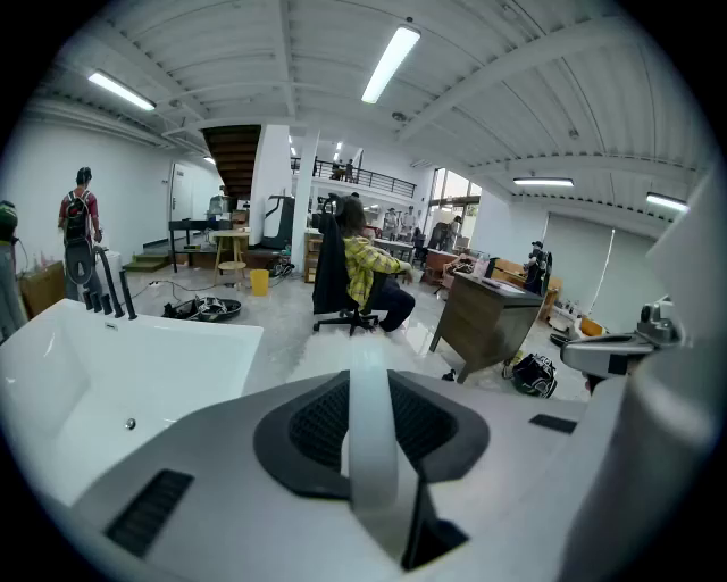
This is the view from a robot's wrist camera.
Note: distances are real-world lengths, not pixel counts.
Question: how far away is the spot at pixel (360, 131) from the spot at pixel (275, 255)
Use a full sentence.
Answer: The distance of the spot at pixel (275, 255) from the spot at pixel (360, 131) is about 8.6ft.

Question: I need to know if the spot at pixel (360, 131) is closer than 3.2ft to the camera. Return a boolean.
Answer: false

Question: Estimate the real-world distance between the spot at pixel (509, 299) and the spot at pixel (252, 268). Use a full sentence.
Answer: From the spot at pixel (509, 299) to the spot at pixel (252, 268) it is 11.2ft.

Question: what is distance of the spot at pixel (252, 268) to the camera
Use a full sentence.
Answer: Looking through the camera, the spot at pixel (252, 268) is about 8.9ft away.

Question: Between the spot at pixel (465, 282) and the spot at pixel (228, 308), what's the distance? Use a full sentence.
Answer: The distance separating the spot at pixel (465, 282) and the spot at pixel (228, 308) is roughly 6.7ft.

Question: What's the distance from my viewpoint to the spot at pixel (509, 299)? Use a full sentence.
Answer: The spot at pixel (509, 299) has a depth from the camera of 2.8ft.

